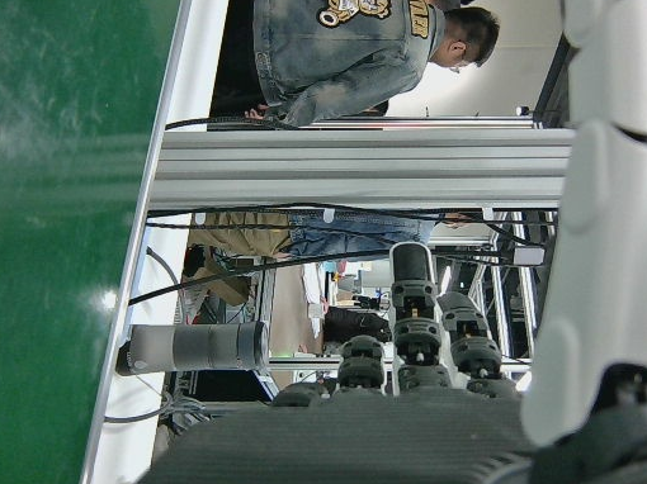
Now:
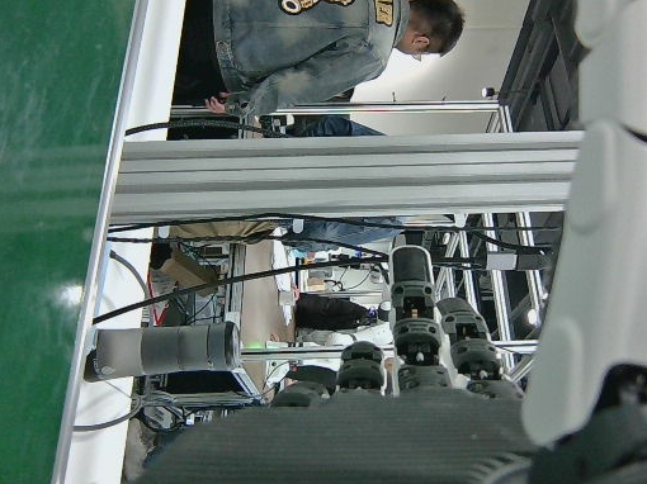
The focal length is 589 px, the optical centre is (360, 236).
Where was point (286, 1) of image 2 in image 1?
[323, 15]
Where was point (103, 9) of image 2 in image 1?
out of view
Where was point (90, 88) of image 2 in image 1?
[138, 65]
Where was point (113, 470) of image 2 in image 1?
[141, 465]
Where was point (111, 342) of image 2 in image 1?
[144, 337]
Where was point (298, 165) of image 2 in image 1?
[330, 156]
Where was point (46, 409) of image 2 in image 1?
[88, 355]
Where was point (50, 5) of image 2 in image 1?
out of view
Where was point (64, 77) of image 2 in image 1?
[115, 51]
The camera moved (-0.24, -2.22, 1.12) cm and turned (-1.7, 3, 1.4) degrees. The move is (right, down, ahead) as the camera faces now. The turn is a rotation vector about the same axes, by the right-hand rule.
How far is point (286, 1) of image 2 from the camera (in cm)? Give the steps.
Match in image 1: (323, 15)
Lens distortion: small
Without the rotation = (323, 15) rotated by (1.7, -3, -1.4) degrees = (286, -5)
Parallax in y = -5 - 1 = -6 px, too small to triangulate
Depth by eye: about 181.9 cm
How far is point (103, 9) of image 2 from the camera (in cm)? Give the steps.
Match in image 1: out of view, so can't triangulate
Depth by eye: about 28.8 cm
